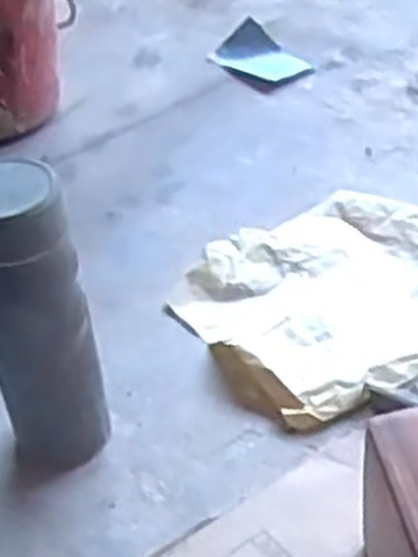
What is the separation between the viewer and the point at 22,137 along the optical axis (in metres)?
0.989

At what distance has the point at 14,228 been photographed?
1.771 feet

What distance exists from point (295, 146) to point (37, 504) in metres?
0.473

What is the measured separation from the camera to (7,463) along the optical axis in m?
0.659

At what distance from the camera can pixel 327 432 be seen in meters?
0.656

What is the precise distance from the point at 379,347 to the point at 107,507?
0.784ft

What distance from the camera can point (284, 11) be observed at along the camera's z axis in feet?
3.822

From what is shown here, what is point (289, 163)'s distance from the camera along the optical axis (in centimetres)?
93.7

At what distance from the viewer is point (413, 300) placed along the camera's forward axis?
29.92 inches

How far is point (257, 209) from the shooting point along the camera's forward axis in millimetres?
886

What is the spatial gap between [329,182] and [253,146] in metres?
0.094

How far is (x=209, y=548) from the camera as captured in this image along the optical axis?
0.577 m

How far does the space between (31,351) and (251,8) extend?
704 mm

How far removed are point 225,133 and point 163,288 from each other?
24.3 centimetres

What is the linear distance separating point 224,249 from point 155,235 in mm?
84

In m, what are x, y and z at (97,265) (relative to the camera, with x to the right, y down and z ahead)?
(-0.095, -0.010, 0.815)

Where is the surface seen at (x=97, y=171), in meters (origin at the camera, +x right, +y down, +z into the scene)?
(-0.108, -0.101, 0.944)

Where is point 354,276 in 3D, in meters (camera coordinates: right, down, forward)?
(0.119, -0.001, 0.782)
